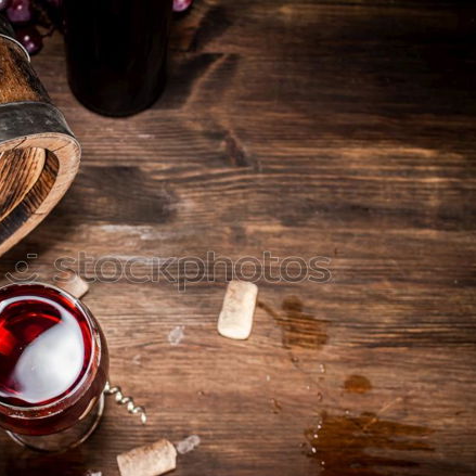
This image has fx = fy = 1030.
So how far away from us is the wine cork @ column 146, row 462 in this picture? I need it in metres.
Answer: approximately 0.698 m
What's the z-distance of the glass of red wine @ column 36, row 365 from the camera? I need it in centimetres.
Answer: approximately 62.8 cm
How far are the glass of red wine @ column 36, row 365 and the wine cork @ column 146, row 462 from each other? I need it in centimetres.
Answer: approximately 12.0 cm
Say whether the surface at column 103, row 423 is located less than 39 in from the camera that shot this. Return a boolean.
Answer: true
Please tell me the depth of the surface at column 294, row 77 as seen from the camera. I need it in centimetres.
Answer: approximately 76.6 cm
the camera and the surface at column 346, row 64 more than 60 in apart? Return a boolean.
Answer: false
